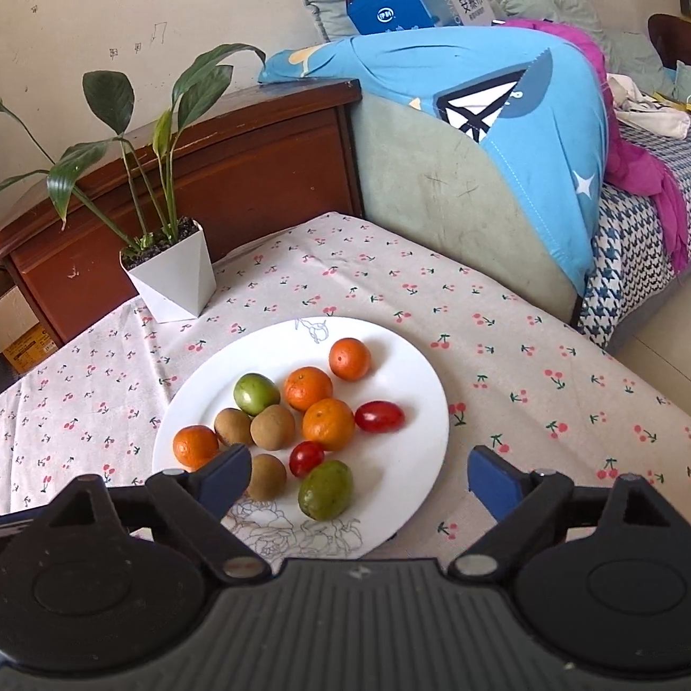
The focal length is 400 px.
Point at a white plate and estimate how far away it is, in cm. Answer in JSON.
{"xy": [395, 469], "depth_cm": 22.3}
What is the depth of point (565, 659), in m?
0.03
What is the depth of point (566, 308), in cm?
36.2
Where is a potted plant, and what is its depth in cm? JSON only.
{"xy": [168, 262], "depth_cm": 34.2}
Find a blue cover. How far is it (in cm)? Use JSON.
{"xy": [522, 92], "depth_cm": 24.6}
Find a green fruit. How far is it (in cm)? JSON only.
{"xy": [325, 497], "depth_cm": 19.9}
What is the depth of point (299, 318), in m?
0.36
